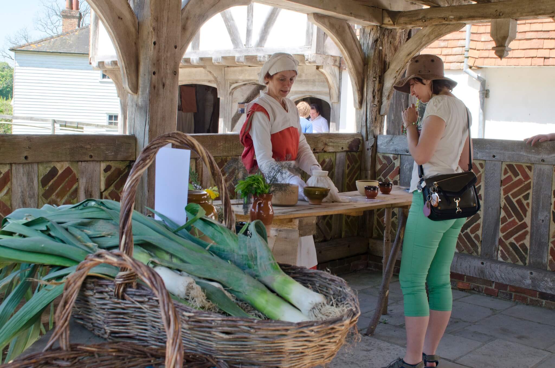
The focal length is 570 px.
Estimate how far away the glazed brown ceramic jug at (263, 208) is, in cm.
278.1
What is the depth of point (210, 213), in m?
2.197
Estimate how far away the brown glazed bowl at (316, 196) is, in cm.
321.9
